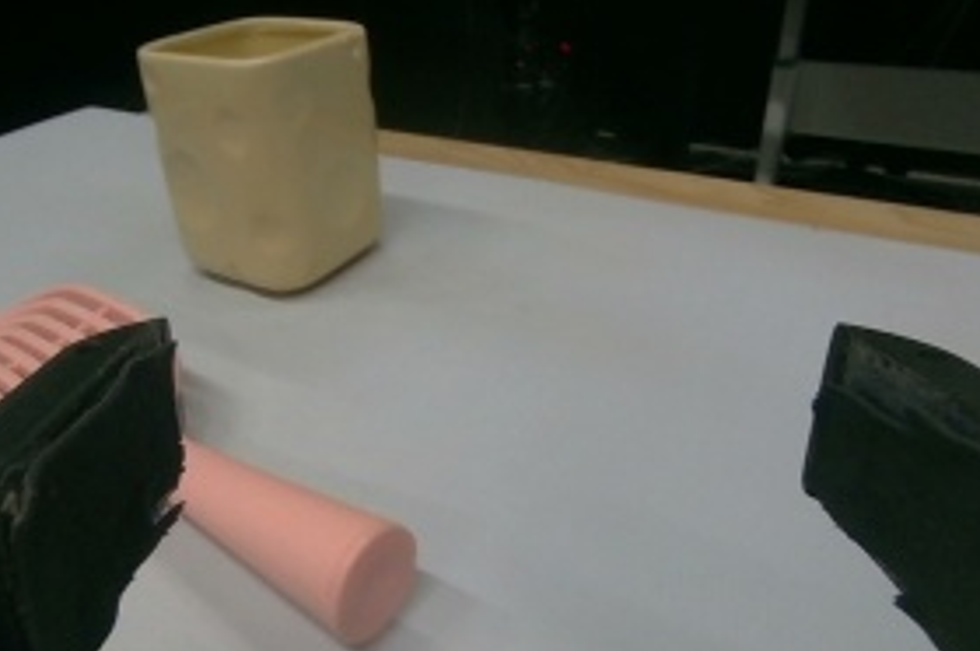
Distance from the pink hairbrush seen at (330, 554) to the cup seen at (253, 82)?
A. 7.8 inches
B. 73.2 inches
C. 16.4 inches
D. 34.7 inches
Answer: A.
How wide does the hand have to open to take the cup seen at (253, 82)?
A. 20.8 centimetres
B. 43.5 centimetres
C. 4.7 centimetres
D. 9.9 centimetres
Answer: D.
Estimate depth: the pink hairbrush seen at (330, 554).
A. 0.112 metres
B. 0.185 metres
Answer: B.
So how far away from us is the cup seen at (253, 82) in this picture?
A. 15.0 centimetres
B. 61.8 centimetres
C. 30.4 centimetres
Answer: C.
